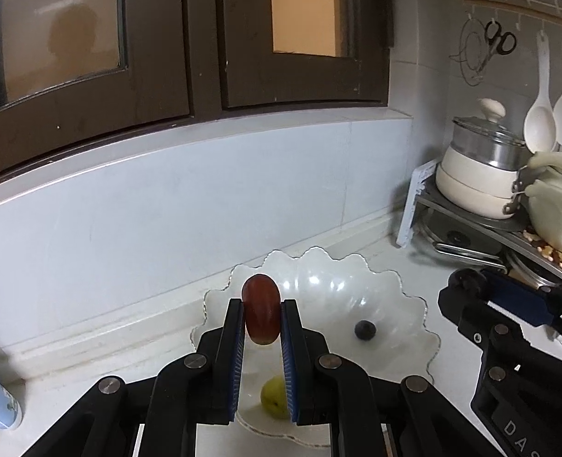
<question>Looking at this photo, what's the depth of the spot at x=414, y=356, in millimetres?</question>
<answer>283</answer>
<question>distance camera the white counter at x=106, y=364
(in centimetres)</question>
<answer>30.2</answer>
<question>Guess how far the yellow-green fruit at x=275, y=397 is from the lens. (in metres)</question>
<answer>0.244</answer>
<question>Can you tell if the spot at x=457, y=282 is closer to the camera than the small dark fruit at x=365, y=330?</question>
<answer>yes</answer>
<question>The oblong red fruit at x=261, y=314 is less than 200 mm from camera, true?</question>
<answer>yes</answer>
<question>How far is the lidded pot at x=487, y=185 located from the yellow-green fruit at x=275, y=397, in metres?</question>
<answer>0.426</answer>
